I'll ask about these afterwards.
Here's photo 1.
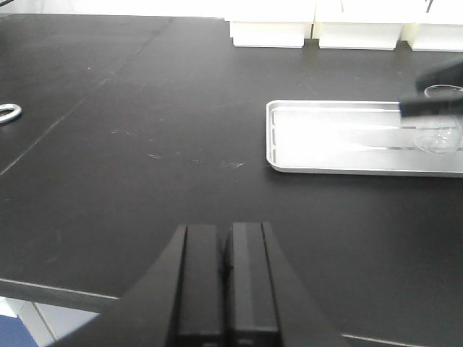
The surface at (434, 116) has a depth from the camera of 33.8 cm.
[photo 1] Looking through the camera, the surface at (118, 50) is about 74.8 cm away.
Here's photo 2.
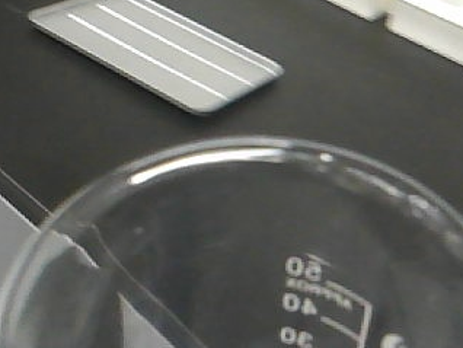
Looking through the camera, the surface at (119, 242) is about 10.7 cm away.
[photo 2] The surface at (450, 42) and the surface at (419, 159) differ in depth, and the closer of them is the surface at (419, 159).
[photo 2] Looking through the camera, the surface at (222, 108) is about 70.4 cm away.
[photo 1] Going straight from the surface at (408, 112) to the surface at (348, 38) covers 39.3 cm.
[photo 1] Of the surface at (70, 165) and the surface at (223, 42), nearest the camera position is the surface at (70, 165).
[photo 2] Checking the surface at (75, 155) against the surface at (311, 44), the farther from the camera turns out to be the surface at (311, 44).
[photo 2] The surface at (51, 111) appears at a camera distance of 66.2 cm.
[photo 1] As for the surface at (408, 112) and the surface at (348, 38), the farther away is the surface at (348, 38).
